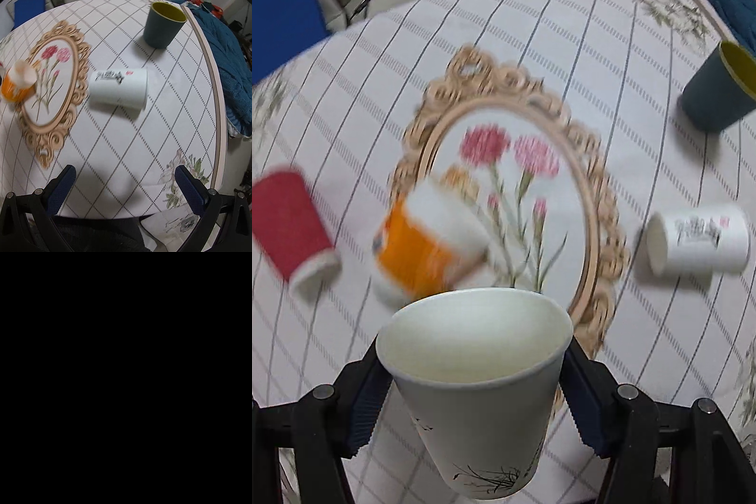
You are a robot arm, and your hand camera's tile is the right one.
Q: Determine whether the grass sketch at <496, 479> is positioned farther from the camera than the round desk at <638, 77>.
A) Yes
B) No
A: B
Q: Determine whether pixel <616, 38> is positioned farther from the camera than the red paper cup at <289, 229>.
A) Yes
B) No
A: A
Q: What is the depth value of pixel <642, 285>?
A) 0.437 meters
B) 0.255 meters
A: B
